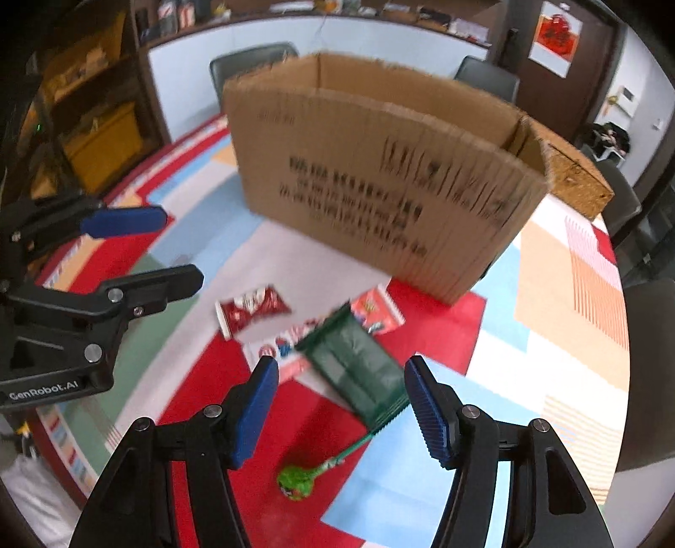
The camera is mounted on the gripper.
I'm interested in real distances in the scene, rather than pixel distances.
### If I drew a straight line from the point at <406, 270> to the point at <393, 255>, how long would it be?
0.018 metres

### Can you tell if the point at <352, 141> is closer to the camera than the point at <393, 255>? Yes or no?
yes

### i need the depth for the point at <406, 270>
0.213 metres

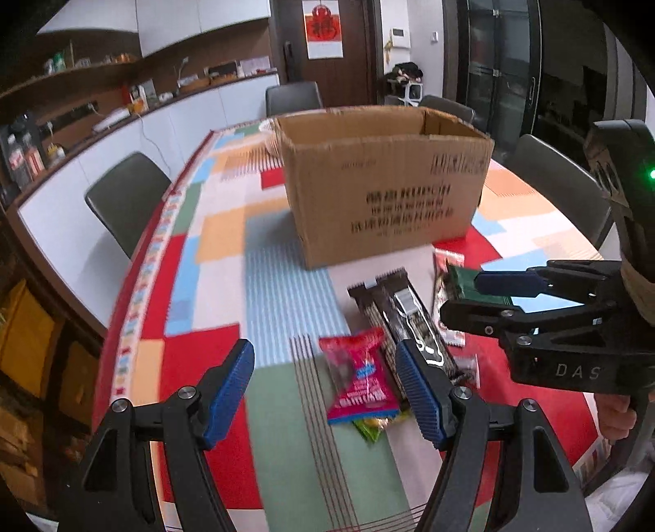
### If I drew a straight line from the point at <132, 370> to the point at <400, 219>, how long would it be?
0.351 metres

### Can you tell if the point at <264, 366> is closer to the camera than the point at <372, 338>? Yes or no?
no

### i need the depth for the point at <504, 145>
1.196 metres

